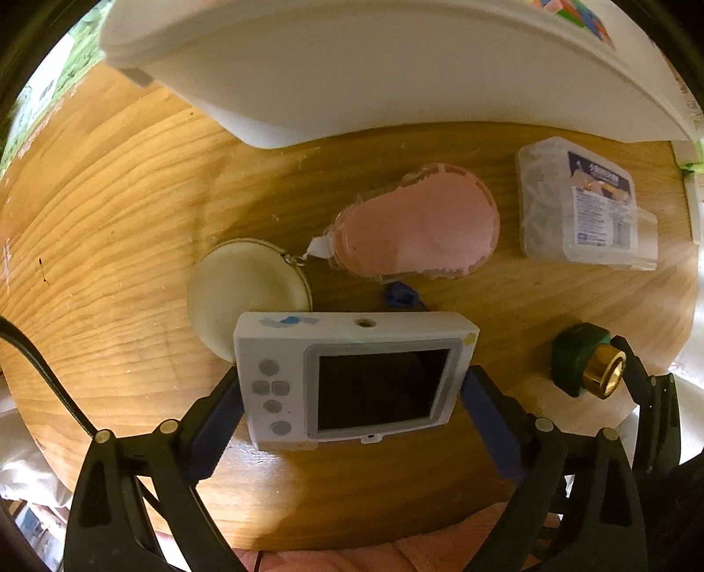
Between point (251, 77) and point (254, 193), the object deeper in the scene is point (254, 193).
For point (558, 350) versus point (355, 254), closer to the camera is point (355, 254).
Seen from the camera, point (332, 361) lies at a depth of 8.8 cm.
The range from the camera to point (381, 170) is 10.7 cm.
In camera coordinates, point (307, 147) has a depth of 10.3 cm.
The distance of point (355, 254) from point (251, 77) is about 7.0 cm.
